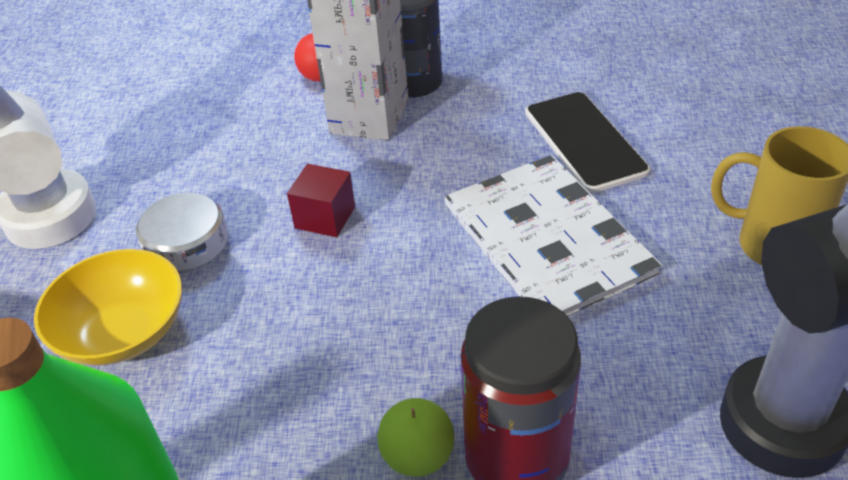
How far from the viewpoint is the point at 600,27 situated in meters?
1.125

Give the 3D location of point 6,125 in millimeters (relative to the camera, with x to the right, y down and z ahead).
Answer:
(-385, -106, 806)

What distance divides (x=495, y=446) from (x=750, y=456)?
206mm

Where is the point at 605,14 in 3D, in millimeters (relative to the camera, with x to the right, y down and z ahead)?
(238, -296, 1146)

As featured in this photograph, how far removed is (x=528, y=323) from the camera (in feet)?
1.939

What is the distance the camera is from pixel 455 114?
1.010 m

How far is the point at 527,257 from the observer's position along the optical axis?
0.825 metres

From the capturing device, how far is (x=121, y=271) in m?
0.827

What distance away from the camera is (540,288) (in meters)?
0.796

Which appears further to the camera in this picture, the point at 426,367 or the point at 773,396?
the point at 426,367

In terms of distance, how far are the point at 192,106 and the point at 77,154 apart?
143 millimetres

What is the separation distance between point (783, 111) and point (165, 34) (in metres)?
0.786

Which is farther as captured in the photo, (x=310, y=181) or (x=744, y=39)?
(x=744, y=39)

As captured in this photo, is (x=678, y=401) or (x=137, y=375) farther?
(x=137, y=375)

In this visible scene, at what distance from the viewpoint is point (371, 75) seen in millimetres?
923

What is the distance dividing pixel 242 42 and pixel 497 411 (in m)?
0.737

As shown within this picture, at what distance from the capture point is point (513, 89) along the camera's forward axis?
1.039 meters
